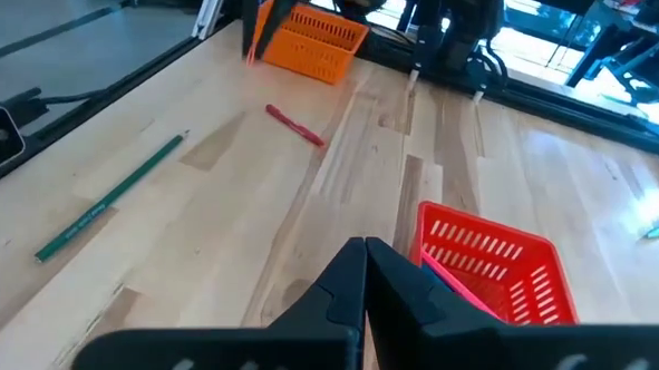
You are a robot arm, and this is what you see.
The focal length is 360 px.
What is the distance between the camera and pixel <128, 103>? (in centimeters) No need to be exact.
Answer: Around 38 cm.
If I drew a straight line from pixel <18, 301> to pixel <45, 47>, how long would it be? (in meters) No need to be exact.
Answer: Around 2.18 m, point to point.
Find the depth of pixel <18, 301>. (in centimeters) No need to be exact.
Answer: About 22 cm.
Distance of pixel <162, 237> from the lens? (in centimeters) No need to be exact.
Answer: It's roughly 27 cm from the lens.
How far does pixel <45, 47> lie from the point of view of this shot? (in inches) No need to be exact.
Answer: I'd estimate 72 in.
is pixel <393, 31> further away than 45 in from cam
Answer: No
